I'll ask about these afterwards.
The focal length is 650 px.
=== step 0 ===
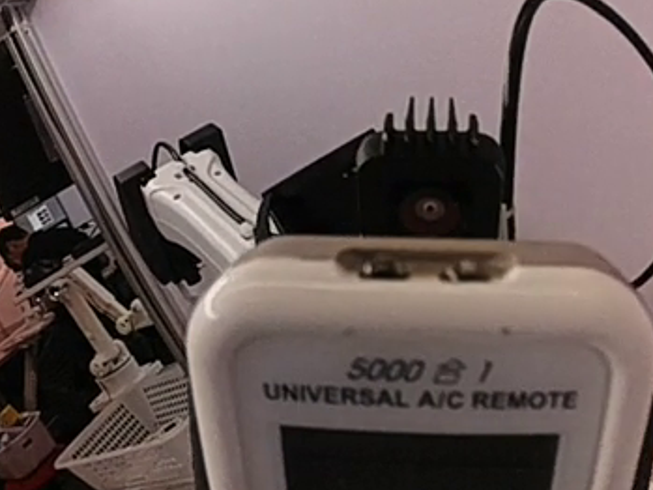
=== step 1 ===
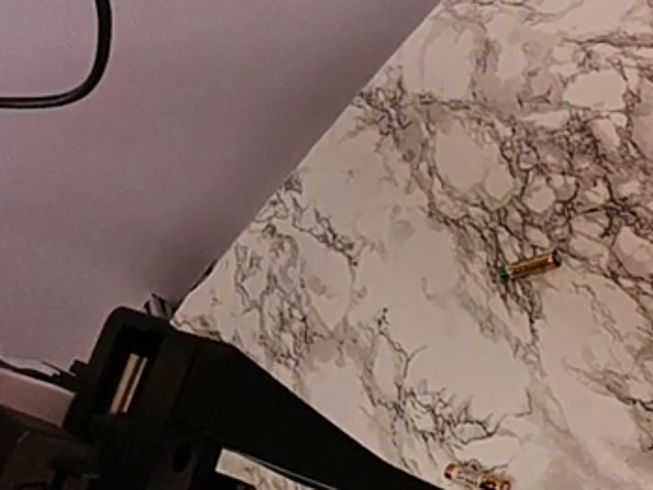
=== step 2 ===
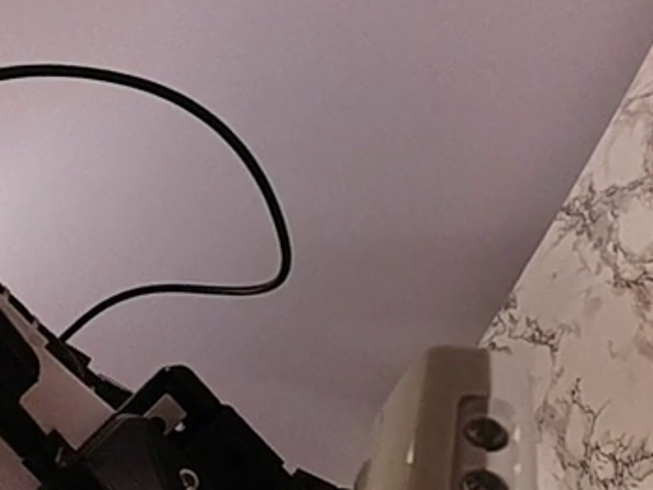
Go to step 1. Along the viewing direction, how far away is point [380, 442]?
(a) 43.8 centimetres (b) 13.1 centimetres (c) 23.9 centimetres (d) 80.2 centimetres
a
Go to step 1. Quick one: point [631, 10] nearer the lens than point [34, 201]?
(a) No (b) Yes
b
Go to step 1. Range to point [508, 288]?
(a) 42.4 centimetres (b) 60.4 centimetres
a
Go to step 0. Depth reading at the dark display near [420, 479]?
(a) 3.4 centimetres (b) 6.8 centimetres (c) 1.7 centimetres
b
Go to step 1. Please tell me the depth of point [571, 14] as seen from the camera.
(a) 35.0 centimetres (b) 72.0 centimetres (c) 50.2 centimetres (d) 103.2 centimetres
c
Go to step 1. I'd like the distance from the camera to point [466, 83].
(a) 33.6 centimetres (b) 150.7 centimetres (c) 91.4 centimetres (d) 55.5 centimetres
d
